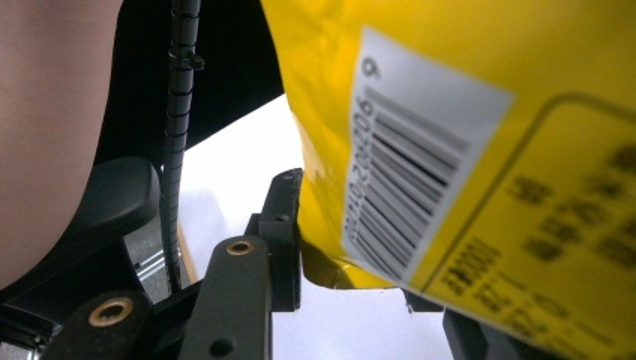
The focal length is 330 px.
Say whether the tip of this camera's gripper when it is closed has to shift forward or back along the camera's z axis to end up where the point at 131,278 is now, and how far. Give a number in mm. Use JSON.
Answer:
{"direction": "forward", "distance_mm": 197}

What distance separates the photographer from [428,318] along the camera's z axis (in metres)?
0.189

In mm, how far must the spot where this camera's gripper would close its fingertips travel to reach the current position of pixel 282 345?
138

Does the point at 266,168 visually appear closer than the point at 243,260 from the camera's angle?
No

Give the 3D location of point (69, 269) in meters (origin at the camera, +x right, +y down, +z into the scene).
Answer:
(-0.193, 0.070, 0.252)

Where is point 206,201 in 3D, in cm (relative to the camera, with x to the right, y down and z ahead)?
(-10.9, 2.2, 31.9)

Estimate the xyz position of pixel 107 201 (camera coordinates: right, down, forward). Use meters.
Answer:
(-0.157, 0.017, 0.243)

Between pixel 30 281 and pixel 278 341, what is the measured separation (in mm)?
178

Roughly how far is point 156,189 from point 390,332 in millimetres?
206

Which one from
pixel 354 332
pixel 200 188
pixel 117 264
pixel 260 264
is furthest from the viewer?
pixel 200 188

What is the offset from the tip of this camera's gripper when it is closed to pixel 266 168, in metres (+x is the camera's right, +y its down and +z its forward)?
(-0.060, -0.017, 0.213)

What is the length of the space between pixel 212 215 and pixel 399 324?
19.2cm

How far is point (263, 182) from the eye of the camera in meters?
0.313

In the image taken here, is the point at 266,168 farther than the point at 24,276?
Yes

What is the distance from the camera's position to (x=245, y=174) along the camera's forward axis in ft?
1.080

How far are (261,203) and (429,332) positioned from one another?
172mm

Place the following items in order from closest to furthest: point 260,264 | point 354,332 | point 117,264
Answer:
point 260,264
point 354,332
point 117,264

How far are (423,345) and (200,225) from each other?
0.211m

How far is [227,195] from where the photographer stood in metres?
0.315

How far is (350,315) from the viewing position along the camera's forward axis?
0.204 metres

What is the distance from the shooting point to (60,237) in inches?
8.72

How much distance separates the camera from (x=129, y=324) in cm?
5.9

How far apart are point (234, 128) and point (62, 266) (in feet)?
0.729

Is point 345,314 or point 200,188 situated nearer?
point 345,314

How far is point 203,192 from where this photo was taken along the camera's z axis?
33.0 centimetres

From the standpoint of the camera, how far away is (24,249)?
0.194 m
